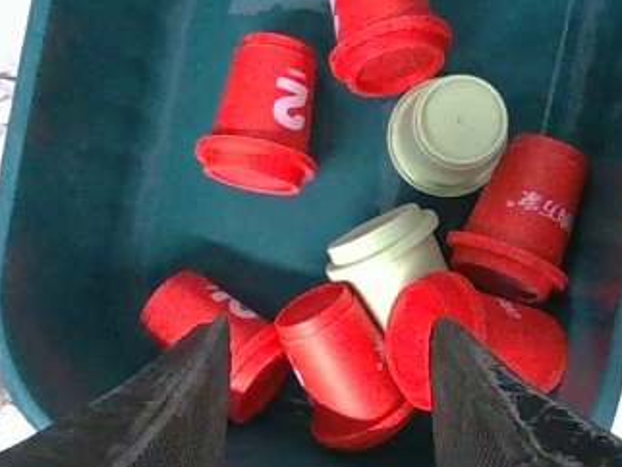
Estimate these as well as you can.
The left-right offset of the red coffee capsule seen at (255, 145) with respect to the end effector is 18 millimetres to the left.
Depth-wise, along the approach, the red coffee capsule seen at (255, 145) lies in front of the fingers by 80 millimetres.
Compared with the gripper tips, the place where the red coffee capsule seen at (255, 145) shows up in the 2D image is higher.
